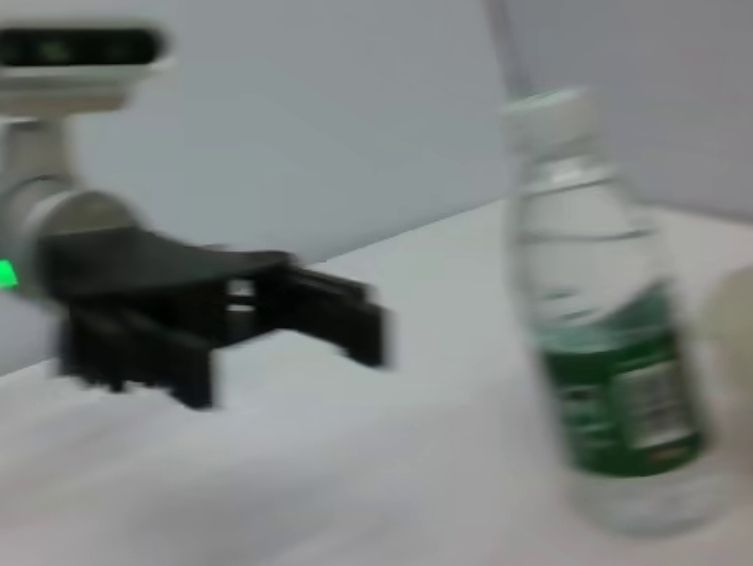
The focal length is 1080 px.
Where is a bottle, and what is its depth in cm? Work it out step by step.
Position in the image: (591, 281)
Opposite edges: (539, 95), (665, 532)
Size in the image = sqrt((665 - 539)^2 + (532 - 95)^2) = 455 px
Physical size ≈ 17.8 cm
Distance = focal length * physical size / size in the image = 1080 * 17.8 / 455 = 42.3 cm
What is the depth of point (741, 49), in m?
0.710
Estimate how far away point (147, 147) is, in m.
0.918
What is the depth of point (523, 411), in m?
0.572
